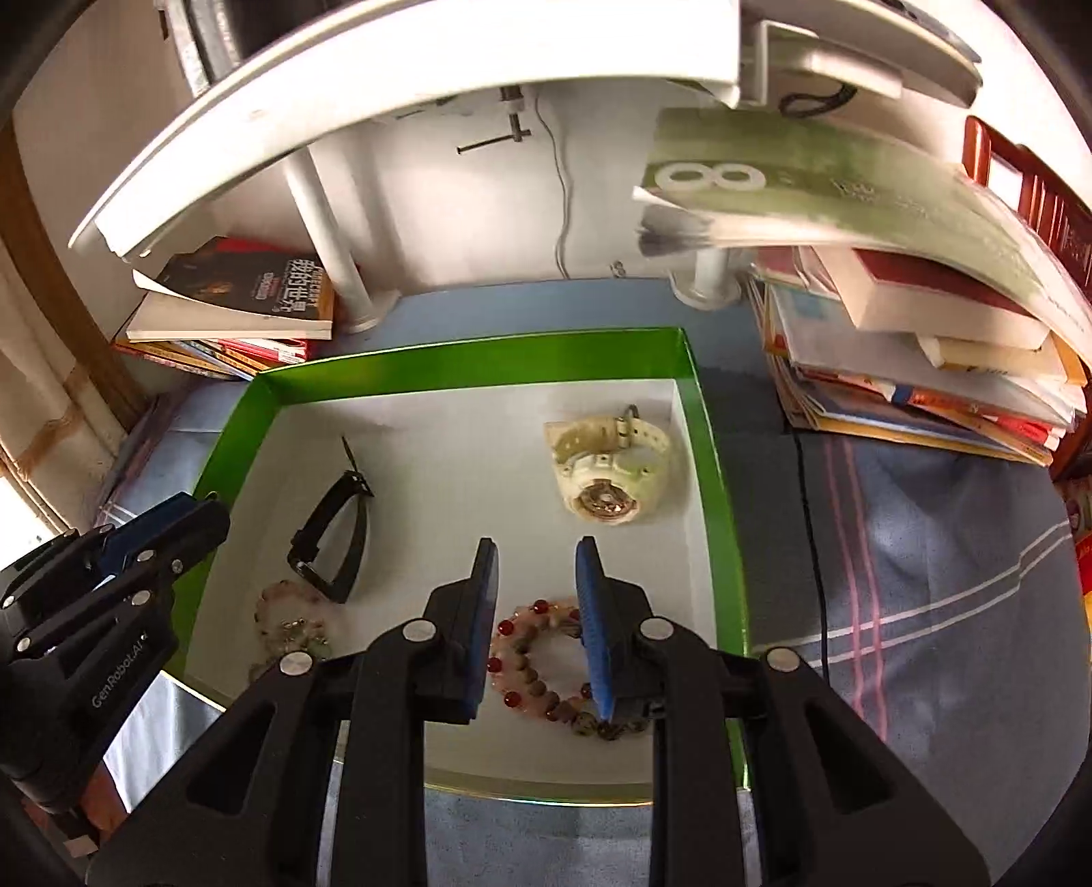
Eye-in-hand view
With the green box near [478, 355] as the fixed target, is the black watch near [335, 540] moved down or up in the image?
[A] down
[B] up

B

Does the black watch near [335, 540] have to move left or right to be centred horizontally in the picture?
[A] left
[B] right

B

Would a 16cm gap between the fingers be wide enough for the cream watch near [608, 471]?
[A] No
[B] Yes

B

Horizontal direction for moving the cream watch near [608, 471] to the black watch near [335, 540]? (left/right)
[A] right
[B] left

B

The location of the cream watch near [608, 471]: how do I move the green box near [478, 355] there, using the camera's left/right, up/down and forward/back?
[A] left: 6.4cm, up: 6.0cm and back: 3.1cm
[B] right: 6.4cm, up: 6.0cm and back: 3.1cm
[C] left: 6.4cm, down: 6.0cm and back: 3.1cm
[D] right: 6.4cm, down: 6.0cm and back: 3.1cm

D

